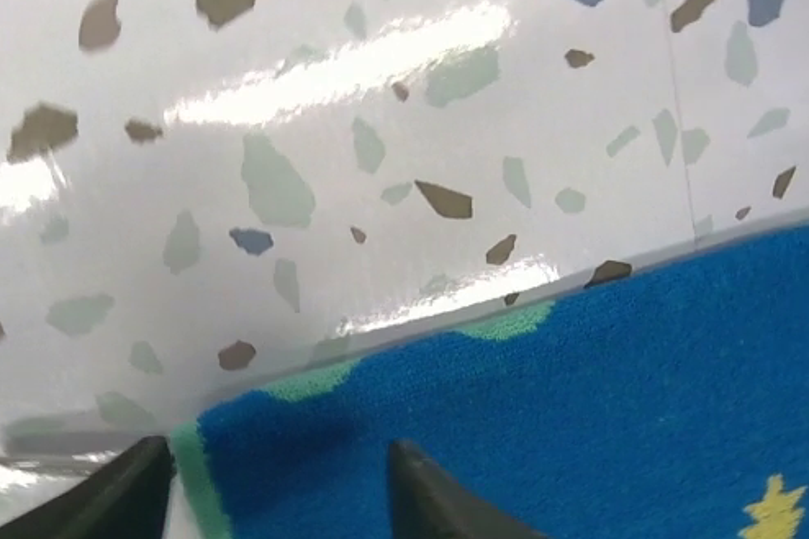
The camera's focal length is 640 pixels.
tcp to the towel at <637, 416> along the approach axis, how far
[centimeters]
3.3 centimeters
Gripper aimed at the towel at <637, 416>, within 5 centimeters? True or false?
false
